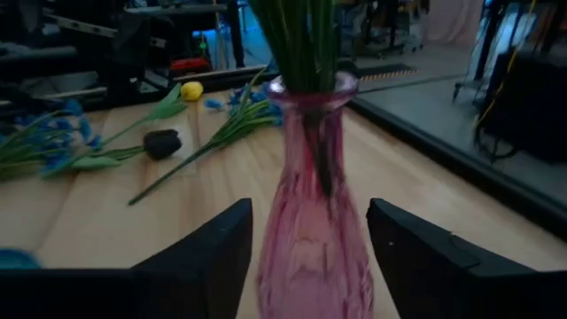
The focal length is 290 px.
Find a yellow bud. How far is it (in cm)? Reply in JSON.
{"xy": [191, 90], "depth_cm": 53.3}
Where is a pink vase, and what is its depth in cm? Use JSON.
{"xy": [315, 213], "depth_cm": 12.4}
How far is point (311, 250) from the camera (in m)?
0.13
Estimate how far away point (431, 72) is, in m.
3.31
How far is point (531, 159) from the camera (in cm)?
169.9
